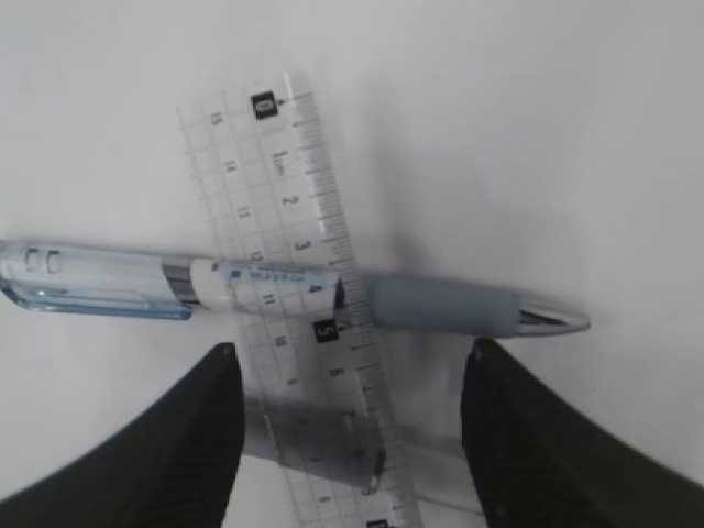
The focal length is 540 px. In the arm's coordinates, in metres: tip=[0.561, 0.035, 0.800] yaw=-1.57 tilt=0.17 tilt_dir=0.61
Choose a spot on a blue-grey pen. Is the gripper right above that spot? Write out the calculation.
Blue-grey pen: pixel (435, 303)
Where the gripper would land: (350, 350)
Offset right in the picture ≈ 0.019 m
Offset up in the picture ≈ 0.013 m
Picture right, in the arm's axes = (cos(yaw), sin(yaw)) = (cos(-1.57), sin(-1.57)) = (0.001, -1.000)
Picture up, in the arm's axes = (-sin(yaw), cos(yaw)) = (1.000, 0.001)
Move = offset right × picture right + offset up × picture up = 0.019 × (0.001, -1.000) + 0.013 × (1.000, 0.001) = (0.013, -0.019) m
Goal = tip + move = (0.561, 0.035) + (0.013, -0.019) = (0.574, 0.016) m
Distance to move = √(0.013² + (-0.019)²) = 0.023 m
Lined up (within 0.02 m)? 0.023 ≥ 0.02, so no
